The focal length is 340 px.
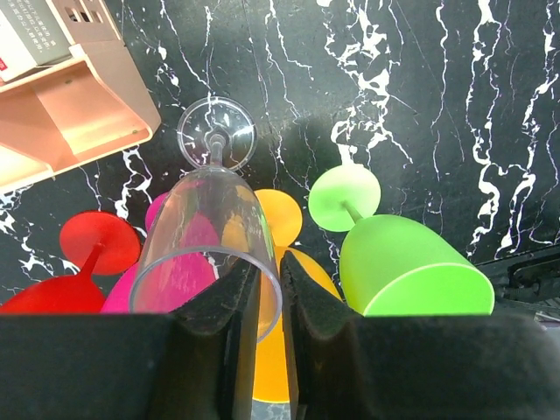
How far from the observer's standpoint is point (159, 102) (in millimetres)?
283

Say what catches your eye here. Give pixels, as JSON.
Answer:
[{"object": "clear wine glass", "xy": [206, 237]}]

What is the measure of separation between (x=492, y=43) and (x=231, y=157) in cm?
24.8

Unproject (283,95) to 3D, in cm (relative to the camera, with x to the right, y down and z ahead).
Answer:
(0.9, -9.9, 29.3)

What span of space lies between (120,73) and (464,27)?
0.275 metres

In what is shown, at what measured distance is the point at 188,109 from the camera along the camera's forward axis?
28.8 cm

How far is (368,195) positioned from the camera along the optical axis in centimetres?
34.7

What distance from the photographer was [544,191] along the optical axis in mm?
374

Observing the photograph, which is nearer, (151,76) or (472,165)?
(151,76)

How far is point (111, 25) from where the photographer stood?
0.248 metres

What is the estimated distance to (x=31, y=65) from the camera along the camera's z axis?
0.679 feet

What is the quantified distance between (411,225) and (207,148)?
0.182 metres

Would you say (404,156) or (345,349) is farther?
(404,156)

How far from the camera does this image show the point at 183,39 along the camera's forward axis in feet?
0.864

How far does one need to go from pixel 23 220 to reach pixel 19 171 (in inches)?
2.79

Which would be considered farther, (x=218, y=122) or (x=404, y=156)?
(x=404, y=156)

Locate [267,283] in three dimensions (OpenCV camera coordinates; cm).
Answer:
(-0.2, 2.6, 12.7)

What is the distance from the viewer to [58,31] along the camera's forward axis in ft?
0.700
